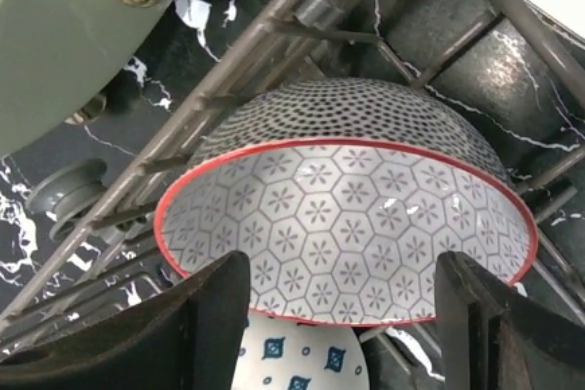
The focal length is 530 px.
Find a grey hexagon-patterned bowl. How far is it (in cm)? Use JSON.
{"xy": [344, 182], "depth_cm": 21.0}
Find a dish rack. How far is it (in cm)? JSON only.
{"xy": [299, 20], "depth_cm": 13.6}
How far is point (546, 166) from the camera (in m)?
0.207
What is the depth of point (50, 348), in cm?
7.8
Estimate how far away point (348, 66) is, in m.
0.222
